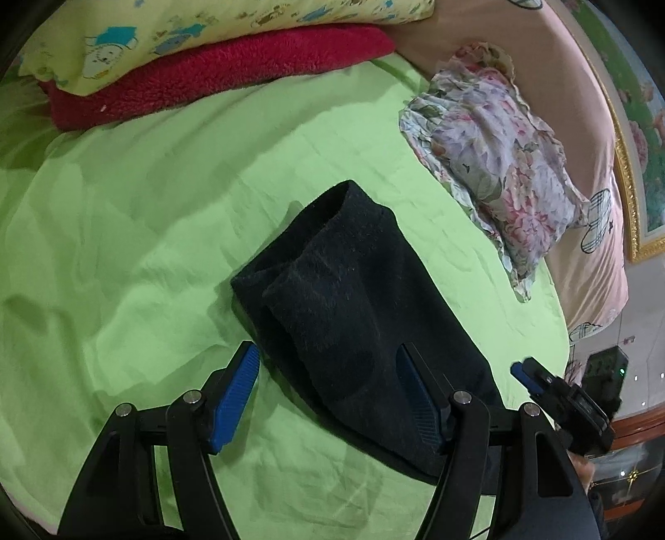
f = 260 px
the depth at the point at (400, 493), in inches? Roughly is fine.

7 in.

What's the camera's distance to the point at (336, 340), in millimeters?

137 mm.

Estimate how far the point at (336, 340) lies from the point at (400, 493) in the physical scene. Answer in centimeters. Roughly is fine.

19 cm.

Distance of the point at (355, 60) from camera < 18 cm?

No.

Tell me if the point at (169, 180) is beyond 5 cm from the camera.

Yes.

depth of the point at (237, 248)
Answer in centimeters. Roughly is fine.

15 cm.

